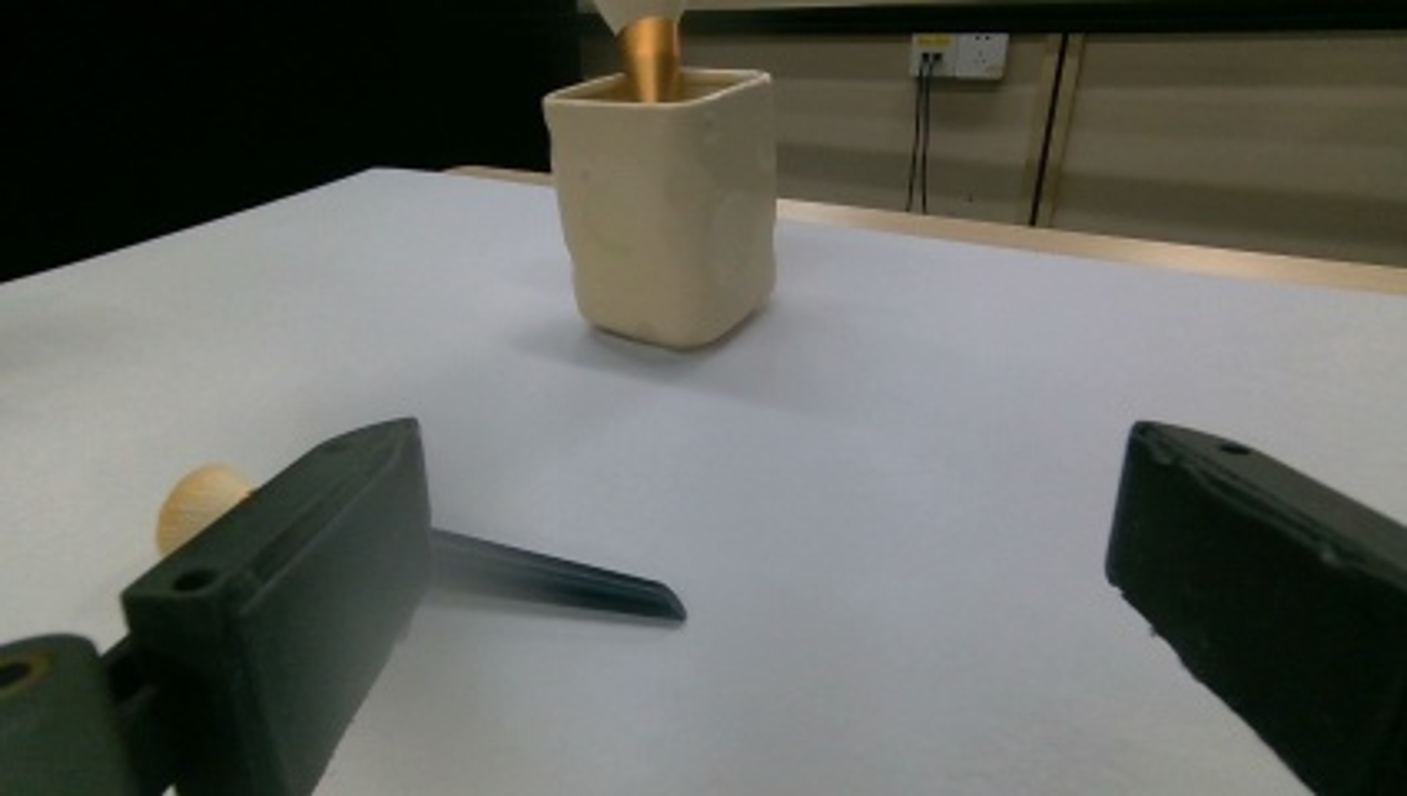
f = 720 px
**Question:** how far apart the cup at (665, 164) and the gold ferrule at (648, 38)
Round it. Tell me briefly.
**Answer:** The distance of the cup at (665, 164) from the gold ferrule at (648, 38) is about 8 centimetres.

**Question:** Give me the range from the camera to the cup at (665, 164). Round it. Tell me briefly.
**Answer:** Seen from the camera, the cup at (665, 164) lies at a depth of 28 centimetres.

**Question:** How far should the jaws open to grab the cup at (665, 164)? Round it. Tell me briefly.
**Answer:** For the cup at (665, 164), the width is 9 centimetres.

